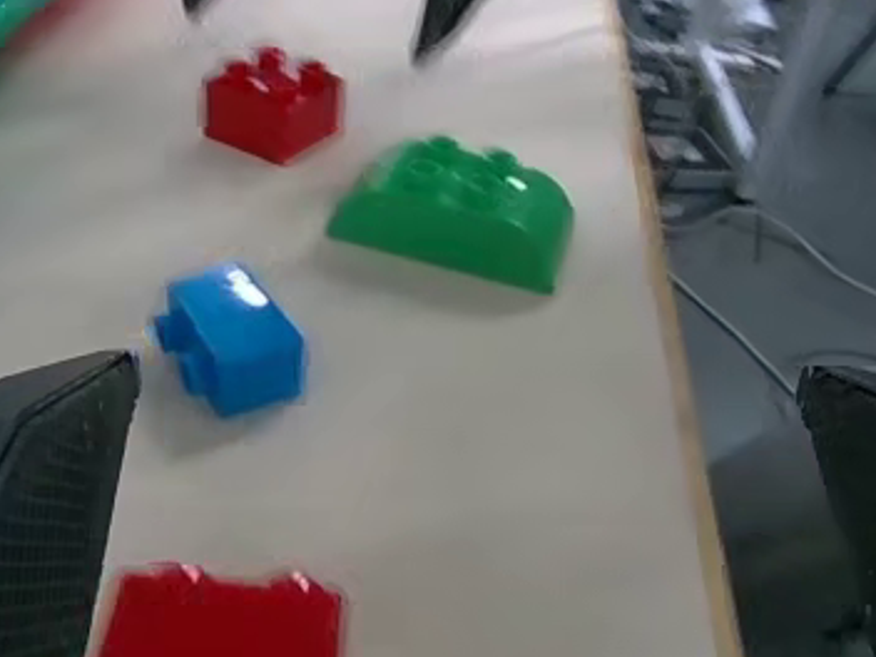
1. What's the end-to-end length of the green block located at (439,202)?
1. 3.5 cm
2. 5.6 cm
2
